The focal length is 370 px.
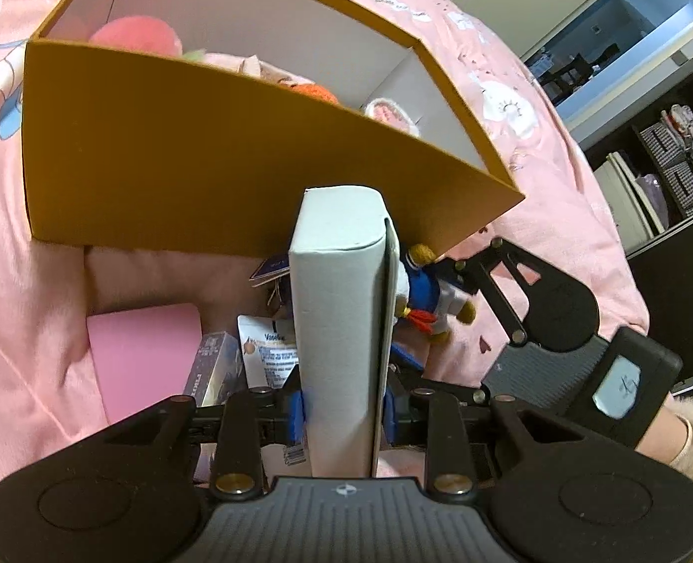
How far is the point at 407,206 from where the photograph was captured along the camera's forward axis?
0.225 metres

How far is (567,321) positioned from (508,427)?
6.30 inches

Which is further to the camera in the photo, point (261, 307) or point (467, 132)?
point (467, 132)

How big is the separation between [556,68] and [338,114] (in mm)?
5209

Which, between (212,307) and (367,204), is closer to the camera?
(367,204)

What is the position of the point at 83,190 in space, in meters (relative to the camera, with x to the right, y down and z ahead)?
(-0.120, -0.042, 0.135)

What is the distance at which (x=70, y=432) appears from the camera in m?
0.161

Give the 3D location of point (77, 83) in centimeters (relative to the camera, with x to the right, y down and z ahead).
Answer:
(-9.3, -6.9, 9.0)

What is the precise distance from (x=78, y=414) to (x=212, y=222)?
0.463ft

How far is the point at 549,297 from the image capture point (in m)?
0.215

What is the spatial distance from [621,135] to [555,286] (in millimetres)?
2301

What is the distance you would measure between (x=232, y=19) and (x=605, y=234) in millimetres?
481

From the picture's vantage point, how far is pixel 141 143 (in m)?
0.126

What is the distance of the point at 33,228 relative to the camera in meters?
0.141

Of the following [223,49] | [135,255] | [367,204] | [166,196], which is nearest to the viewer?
[367,204]

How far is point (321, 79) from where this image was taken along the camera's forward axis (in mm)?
354

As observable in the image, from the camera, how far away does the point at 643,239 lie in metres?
1.540

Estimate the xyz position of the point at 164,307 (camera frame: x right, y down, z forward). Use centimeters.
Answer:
(-10.9, 1.5, 20.4)

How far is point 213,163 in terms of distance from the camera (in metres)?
0.151

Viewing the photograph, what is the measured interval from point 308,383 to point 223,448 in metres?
0.042

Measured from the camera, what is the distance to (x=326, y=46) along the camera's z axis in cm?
31.4

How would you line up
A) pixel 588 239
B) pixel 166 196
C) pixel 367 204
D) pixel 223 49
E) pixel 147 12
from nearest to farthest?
pixel 367 204
pixel 166 196
pixel 147 12
pixel 223 49
pixel 588 239
